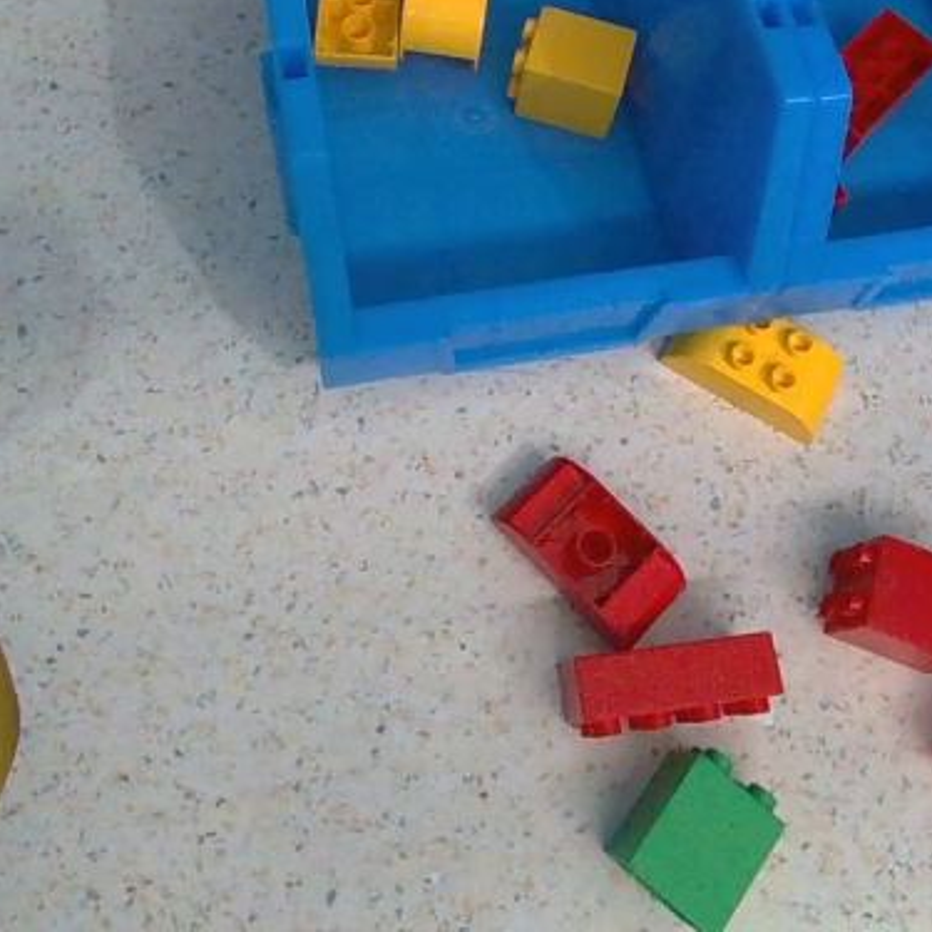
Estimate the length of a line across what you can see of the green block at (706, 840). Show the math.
Real size ≈ 4.0 cm
Endpoints: (639, 793), (757, 876)
Size in pixels = sqrt((757 - 639)^2 + (876 - 793)^2) = 144 px
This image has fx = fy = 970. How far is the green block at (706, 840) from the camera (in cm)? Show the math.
Distance from the camera = focal length * real size / size in pixels = 970 * 4.0 / 144 = 26.9 cm
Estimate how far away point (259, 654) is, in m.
0.31
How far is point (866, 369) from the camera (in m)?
0.37
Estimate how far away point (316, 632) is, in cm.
31.8
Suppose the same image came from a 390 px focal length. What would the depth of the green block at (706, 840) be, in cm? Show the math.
Distance from the camera = focal length * real size / size in pixels = 390 * 4.0 / 144 = 10.8 cm
